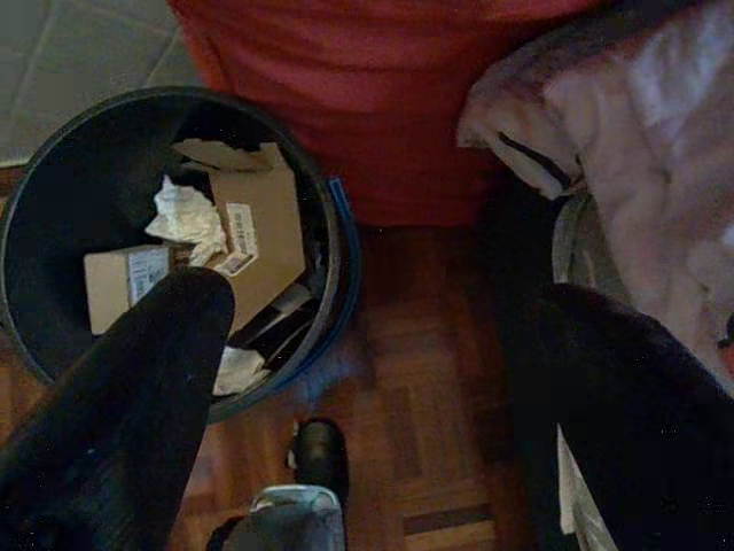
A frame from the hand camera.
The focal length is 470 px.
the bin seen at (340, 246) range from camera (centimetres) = 38.3
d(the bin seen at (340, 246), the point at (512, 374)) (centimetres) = 34.4
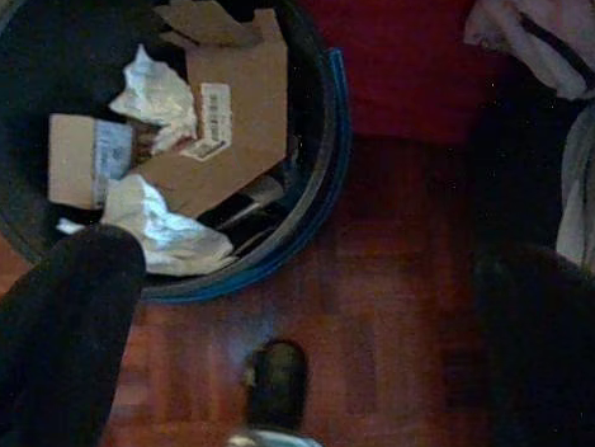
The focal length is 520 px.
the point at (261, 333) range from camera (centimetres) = 64.6
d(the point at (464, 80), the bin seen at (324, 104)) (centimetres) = 22.4
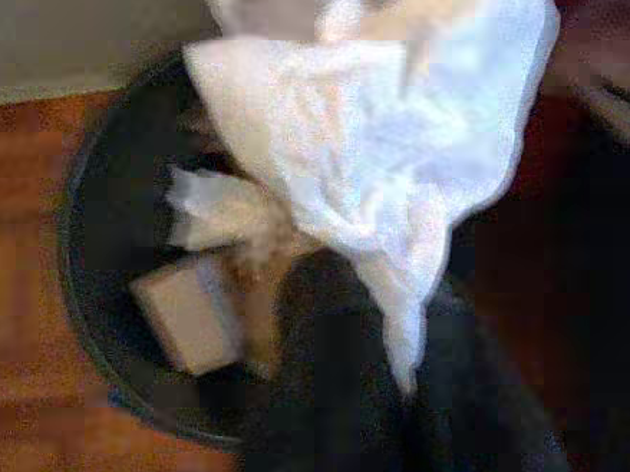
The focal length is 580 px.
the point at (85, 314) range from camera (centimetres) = 39.3
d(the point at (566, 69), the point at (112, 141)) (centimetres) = 32.8
